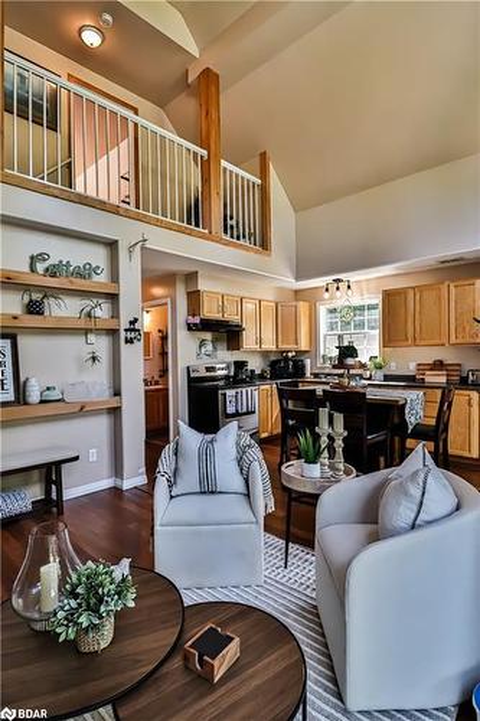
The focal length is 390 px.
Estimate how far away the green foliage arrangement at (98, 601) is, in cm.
113.4
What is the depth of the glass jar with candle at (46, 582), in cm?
126.0
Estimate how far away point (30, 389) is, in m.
3.340
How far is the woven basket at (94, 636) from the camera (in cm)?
113.3
